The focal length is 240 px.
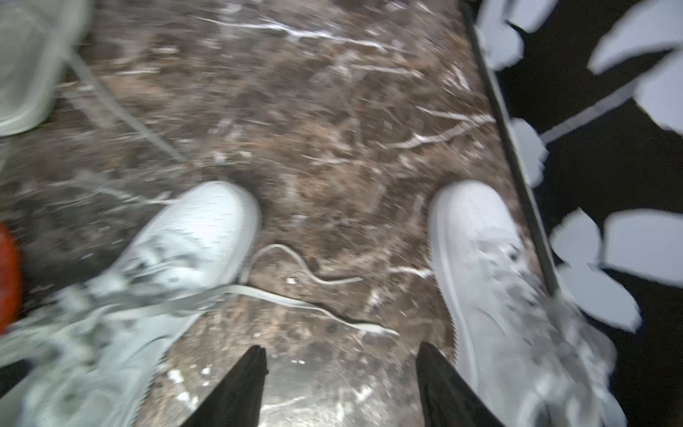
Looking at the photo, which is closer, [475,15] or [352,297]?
[352,297]

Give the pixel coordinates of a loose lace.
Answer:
(290, 302)

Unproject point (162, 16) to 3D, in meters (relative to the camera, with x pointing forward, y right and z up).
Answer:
(0.331, -0.243, 0.262)

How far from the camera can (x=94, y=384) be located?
14.8 cm

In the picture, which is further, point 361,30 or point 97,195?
point 361,30

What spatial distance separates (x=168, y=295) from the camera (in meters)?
0.182

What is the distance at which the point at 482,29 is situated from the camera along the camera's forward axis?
0.454 m

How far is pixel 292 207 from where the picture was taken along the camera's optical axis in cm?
29.0

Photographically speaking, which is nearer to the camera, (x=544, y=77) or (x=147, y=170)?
(x=147, y=170)

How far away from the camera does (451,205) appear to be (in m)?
0.270

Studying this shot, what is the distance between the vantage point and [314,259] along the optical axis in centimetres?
27.9

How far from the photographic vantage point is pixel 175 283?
0.615 feet

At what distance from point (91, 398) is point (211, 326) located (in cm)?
10.5

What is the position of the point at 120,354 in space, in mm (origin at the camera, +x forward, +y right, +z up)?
(159, -145, -84)

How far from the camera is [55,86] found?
289mm

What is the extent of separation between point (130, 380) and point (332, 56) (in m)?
0.400

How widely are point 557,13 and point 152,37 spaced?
0.558 meters

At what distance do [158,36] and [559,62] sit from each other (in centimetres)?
55.5
